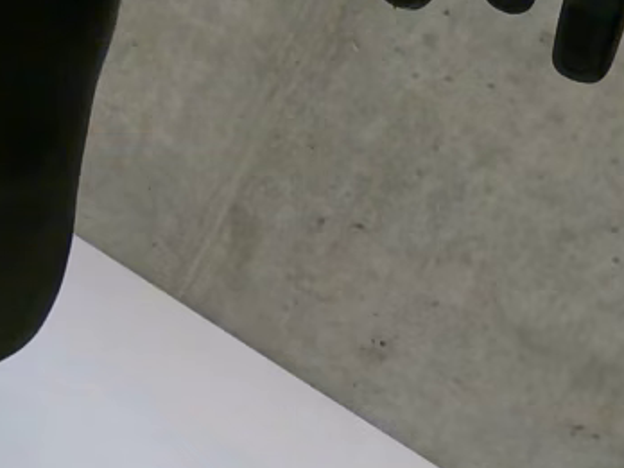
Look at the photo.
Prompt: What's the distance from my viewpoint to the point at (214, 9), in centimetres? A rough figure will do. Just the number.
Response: 72

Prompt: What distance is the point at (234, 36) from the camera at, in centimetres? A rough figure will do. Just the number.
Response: 72

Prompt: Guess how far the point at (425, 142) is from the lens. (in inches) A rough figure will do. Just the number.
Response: 26

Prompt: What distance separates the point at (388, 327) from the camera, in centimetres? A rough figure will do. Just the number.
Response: 70

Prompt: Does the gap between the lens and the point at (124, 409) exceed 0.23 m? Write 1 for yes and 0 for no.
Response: 1

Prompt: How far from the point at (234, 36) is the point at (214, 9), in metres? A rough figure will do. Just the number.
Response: 0.03

